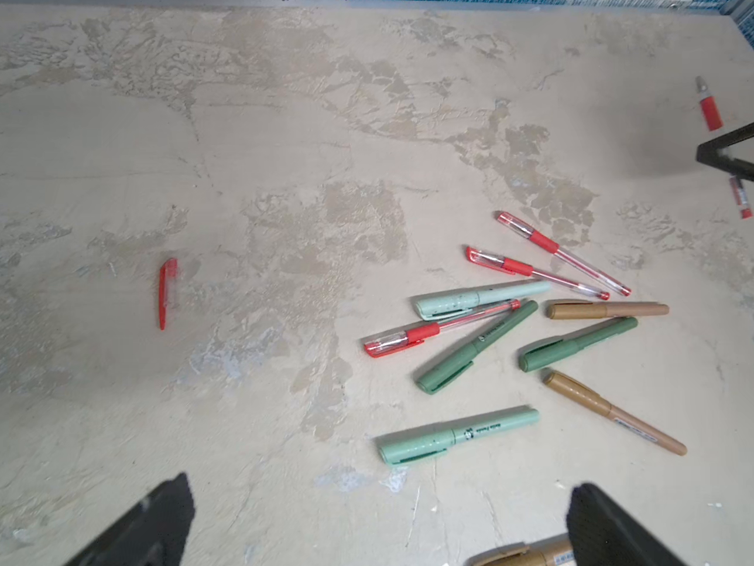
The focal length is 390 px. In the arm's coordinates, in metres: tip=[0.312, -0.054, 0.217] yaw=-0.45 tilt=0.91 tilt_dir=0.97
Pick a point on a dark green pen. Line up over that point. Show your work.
Dark green pen: at (445, 372)
Spot straight below the gripper: (319, 485)
Gap right in the picture ≈ 0.095 m
Gap up in the picture ≈ 0.075 m
Picture right, in the arm's axes = (cos(yaw), sin(yaw)) = (cos(-0.45), sin(-0.45)) = (0.900, -0.435)
Picture up, in the arm's axes = (-sin(yaw), cos(yaw)) = (0.435, 0.900)
Move = gap right × picture right + gap up × picture up = 0.095 × (0.900, -0.435) + 0.075 × (0.435, 0.900) = (0.118, 0.026) m
Goal = tip + move = (0.312, -0.054) + (0.118, 0.026) = (0.430, -0.028) m
Distance to move = √(0.118² + 0.026²) = 0.121 m
Lined up already (within 0.02 m)? 0.121 ≥ 0.02, so no
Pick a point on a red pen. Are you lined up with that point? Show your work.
Red pen: at (387, 343)
Spot straight below the gripper: (319, 485)
Gap right in the picture ≈ 0.048 m
Gap up in the picture ≈ 0.096 m
Picture right, in the arm's axes = (cos(yaw), sin(yaw)) = (cos(-0.45), sin(-0.45)) = (0.900, -0.435)
Picture up, in the arm's axes = (-sin(yaw), cos(yaw)) = (0.435, 0.900)
Move = gap right × picture right + gap up × picture up = 0.048 × (0.900, -0.435) + 0.096 × (0.435, 0.900) = (0.085, 0.066) m
Goal = tip + move = (0.312, -0.054) + (0.085, 0.066) = (0.397, 0.012) m
Distance to move = √(0.085² + 0.066²) = 0.108 m
Lined up (within 0.02 m)? 0.108 ≥ 0.02, so no
